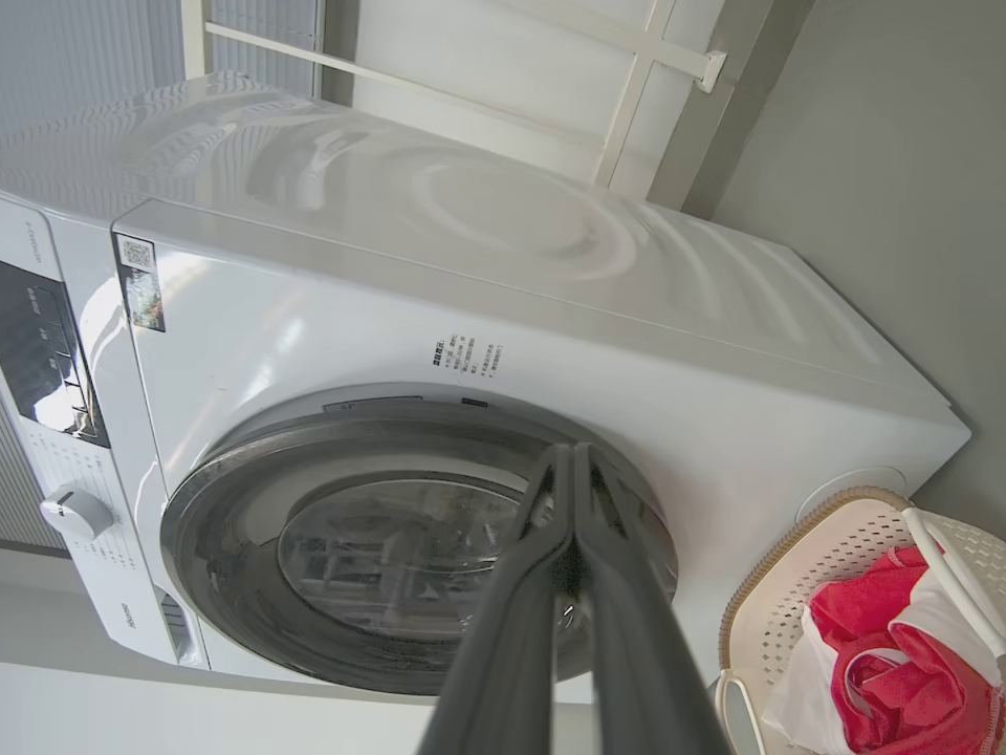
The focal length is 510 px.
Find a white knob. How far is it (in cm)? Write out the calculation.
Pixel: (77, 514)
Opposite edges: (53, 490), (98, 535)
Size in the image = sqrt((98 - 53)^2 + (535 - 490)^2) = 64 px
Actual size: about 5.9 cm
Distance = focal length * actual size / size in the image = 510 * 5.9 / 64 = 47.0 cm
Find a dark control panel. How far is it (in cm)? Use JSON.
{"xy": [28, 341], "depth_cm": 39.5}
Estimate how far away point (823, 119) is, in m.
0.83
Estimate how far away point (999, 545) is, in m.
0.42
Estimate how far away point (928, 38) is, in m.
0.64
